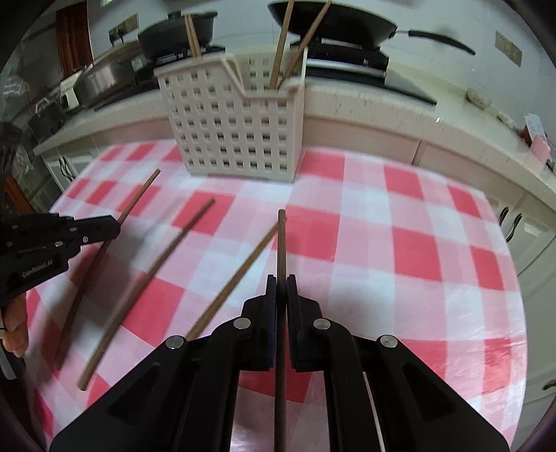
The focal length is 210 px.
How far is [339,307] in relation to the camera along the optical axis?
151mm

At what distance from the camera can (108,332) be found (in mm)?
127

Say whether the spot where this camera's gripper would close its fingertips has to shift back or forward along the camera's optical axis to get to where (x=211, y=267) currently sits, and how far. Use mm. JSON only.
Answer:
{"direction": "forward", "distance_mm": 48}

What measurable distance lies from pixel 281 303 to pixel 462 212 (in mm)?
274

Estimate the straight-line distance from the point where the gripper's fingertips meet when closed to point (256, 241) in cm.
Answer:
7.3

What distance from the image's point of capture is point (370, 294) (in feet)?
0.51

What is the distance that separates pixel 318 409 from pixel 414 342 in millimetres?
88

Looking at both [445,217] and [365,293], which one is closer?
[365,293]

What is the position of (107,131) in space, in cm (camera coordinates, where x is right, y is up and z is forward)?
(-41.3, 23.6, 34.8)

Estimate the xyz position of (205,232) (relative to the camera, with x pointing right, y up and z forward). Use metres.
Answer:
(-0.072, -0.003, 0.201)

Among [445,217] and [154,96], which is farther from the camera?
[154,96]

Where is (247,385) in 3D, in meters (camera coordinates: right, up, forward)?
(-0.022, -0.105, 0.116)

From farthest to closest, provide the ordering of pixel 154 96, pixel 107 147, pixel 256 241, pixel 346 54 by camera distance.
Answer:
pixel 107 147
pixel 346 54
pixel 154 96
pixel 256 241

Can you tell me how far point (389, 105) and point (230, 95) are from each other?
0.18 metres

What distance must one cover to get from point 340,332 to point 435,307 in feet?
0.45

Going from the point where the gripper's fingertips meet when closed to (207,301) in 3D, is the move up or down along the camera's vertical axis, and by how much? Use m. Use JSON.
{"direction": "down", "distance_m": 0.020}

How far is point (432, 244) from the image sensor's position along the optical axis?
0.601ft

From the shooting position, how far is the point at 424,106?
211 mm

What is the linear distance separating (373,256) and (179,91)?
0.25 m

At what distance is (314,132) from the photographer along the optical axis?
0.28m

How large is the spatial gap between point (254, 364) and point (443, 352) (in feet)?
0.53

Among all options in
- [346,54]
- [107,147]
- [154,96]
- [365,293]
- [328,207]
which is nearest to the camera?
[365,293]

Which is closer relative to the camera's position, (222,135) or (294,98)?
(294,98)

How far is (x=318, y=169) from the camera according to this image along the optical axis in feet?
0.86

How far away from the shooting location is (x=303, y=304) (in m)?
0.09

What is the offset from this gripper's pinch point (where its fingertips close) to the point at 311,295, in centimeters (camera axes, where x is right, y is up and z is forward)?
(2.3, -1.4, 3.0)

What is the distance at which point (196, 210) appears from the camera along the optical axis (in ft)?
0.72
